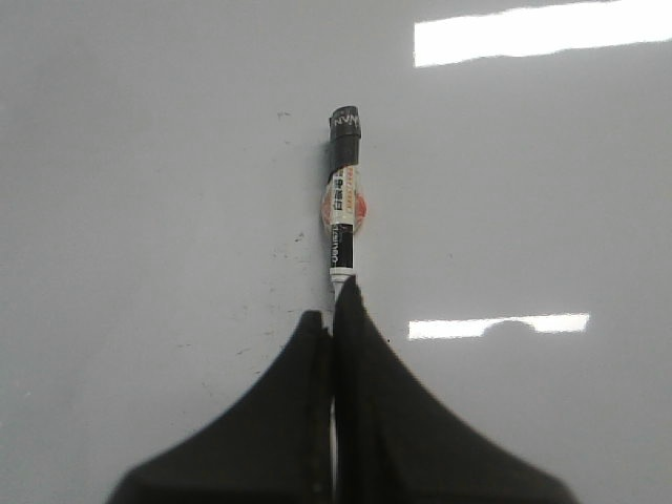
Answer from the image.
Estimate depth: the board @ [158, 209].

Approximately 14.2 inches.

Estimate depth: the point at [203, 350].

Approximately 13.2 inches.

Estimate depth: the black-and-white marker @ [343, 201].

Approximately 12.9 inches.

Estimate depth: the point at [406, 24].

Approximately 15.1 inches.

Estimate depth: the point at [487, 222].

Approximately 13.6 inches.

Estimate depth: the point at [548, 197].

Approximately 13.6 inches.

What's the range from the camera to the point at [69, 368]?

Approximately 13.3 inches.

